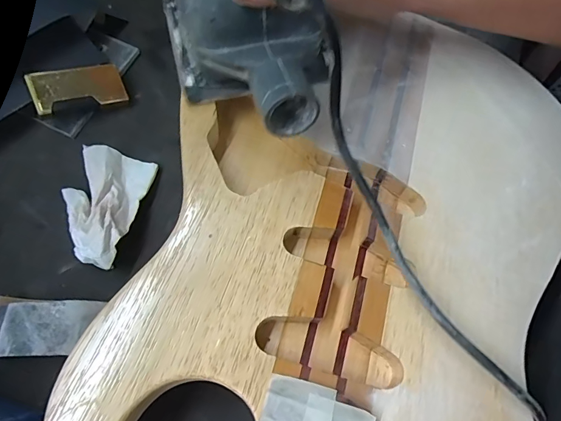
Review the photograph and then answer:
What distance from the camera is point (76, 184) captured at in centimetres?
31.3

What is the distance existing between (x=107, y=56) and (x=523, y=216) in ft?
1.175

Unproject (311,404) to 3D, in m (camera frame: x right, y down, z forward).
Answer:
(0.016, 0.102, 0.207)

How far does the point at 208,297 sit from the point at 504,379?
169 mm

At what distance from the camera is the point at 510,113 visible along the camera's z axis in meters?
0.317

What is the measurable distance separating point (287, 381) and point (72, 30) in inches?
13.02

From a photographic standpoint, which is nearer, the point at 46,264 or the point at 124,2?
the point at 46,264

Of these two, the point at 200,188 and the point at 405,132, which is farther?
the point at 405,132

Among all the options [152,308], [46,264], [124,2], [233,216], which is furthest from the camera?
[124,2]

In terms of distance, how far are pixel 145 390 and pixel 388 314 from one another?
144 millimetres

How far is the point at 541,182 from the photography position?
28.4 centimetres

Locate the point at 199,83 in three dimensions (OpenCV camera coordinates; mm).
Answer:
(-59, -93, 286)

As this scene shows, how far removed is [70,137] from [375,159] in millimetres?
248

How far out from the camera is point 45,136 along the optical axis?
323mm

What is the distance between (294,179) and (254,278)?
7.5 cm

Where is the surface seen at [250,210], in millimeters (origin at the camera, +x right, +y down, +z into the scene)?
(-20, 0, 260)

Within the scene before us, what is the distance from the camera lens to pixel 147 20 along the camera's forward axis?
374mm

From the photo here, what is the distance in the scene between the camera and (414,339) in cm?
23.3

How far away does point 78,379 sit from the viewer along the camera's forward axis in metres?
0.212

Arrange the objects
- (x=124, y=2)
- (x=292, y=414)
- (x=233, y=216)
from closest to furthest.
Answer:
1. (x=292, y=414)
2. (x=233, y=216)
3. (x=124, y=2)

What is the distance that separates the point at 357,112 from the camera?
30.1 centimetres

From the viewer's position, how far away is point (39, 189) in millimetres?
310
